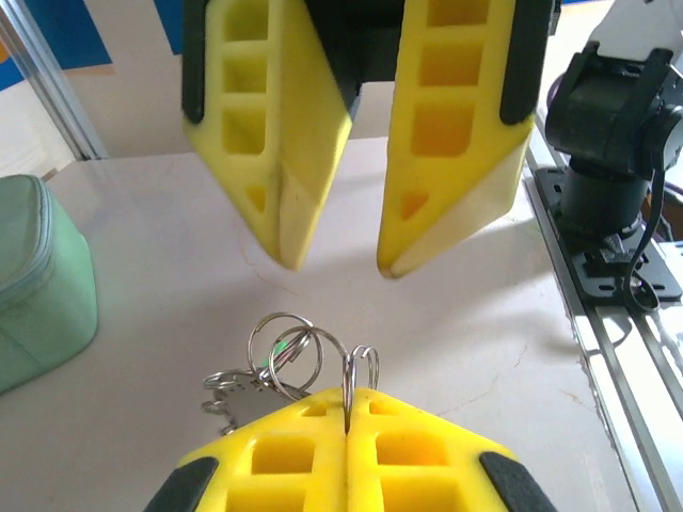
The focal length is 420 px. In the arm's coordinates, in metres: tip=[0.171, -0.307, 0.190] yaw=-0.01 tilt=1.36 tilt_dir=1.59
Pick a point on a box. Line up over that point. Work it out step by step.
Box: pixel (43, 288)
Spot straight below the gripper: below the image
Error right in the image: about -0.257 m
Error up in the image: about 0.187 m
Image right, in the arm's axes = (cos(yaw), sin(yaw)) = (cos(-0.01), sin(-0.01)) = (1.000, -0.010)
Image up, in the arm's axes = (-sin(yaw), cos(yaw)) = (0.010, 1.000)
Move = error right * image right + error up * image up = -0.257 * (1.000, -0.010) + 0.187 * (0.010, 1.000) = (-0.255, 0.190) m
Target = tip + move = (0.171, -0.307) + (-0.255, 0.190) = (-0.084, -0.117) m
Length of the move = sqrt((-0.255)^2 + 0.190^2) = 0.318 m
Already lined up (within 0.02 m)? 0.318 >= 0.02, so no
